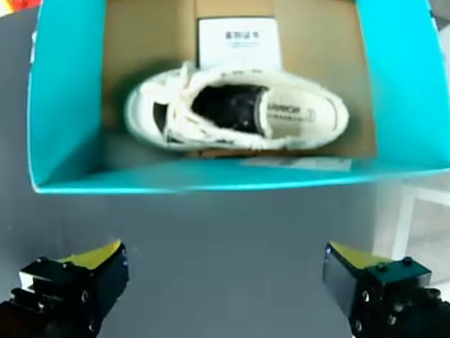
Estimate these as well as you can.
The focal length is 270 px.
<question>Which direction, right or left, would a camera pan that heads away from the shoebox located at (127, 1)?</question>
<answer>Right</answer>
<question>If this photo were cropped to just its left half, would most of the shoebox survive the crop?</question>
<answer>Yes</answer>
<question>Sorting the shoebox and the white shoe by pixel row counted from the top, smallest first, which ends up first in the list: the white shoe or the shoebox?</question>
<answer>The shoebox</answer>
